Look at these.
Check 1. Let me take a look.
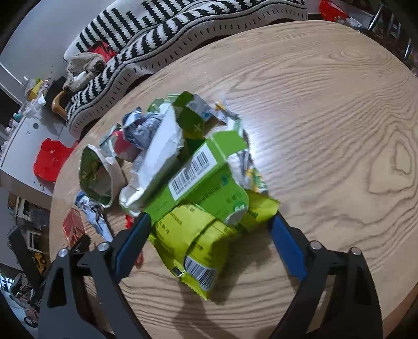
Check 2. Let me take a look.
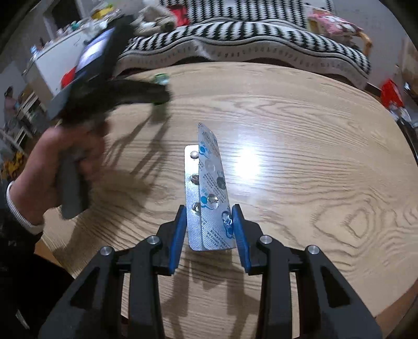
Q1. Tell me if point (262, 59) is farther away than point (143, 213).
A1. yes

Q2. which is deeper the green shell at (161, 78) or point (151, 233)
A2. green shell at (161, 78)

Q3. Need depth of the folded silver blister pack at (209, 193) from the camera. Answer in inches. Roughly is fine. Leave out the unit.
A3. 5

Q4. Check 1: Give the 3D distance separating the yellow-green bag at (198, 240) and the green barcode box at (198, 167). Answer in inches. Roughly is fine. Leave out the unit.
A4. 2

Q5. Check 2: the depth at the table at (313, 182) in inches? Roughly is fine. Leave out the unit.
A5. 6

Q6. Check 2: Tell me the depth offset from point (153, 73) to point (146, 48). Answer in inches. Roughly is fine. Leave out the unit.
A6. 11

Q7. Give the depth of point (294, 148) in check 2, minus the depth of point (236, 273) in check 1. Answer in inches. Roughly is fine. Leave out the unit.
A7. 3

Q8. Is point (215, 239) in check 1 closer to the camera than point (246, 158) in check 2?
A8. yes

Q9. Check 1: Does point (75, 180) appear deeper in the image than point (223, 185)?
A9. yes

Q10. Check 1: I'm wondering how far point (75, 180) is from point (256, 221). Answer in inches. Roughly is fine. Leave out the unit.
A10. 17

